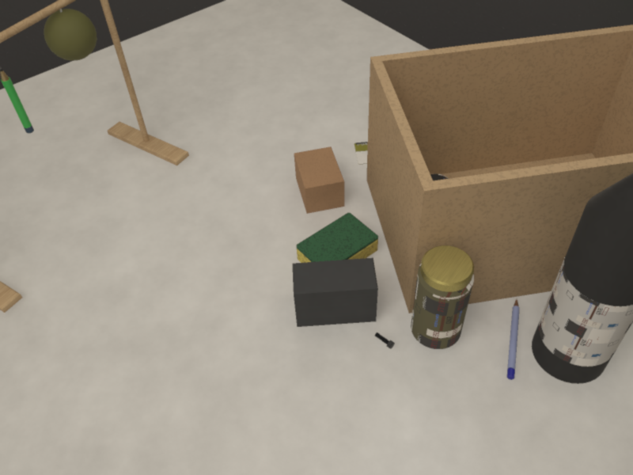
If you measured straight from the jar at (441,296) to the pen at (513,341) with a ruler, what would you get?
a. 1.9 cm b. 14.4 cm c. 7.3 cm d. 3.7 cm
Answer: b.
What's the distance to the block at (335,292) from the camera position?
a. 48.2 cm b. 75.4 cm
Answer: b.
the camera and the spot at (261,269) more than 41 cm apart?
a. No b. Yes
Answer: b.
